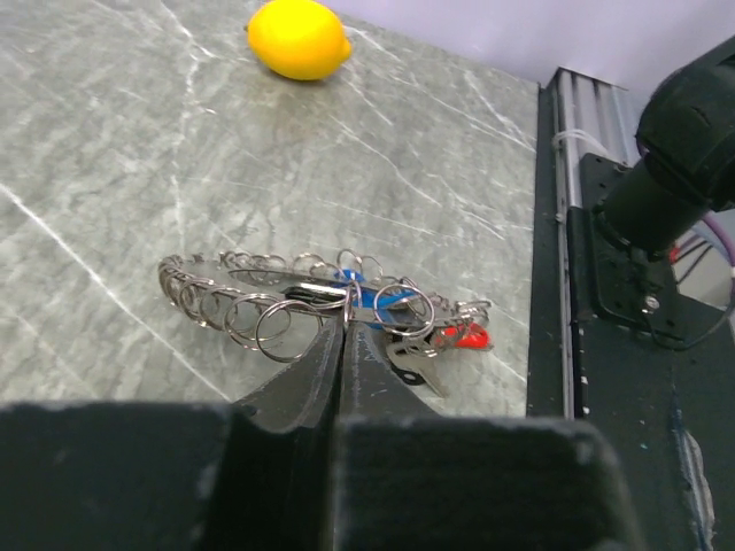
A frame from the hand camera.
**Question:** distance camera the spot at (384, 242)
**Answer:** Along the camera's viewing axis, the spot at (384, 242) is 31.7 centimetres out.

**Question:** Of the spot at (415, 113) and the spot at (660, 149), which one is farther from the camera?
**Answer:** In this photo, of the spot at (660, 149) and the spot at (415, 113), the more distant one is the spot at (415, 113).

**Question:** In this picture, how far from the camera is the spot at (101, 54)?
**Answer:** From the look of it, the spot at (101, 54) is 37.8 centimetres from the camera.

**Question:** Please compare the spot at (633, 75) and the spot at (639, 277) and say which is nearer to the camera.
**Answer:** Of the spot at (633, 75) and the spot at (639, 277), the one in front from the camera's view is the spot at (639, 277).

**Question:** how about the spot at (695, 49), is it farther than 100 centimetres from the camera
(Y/N)
**Answer:** N.

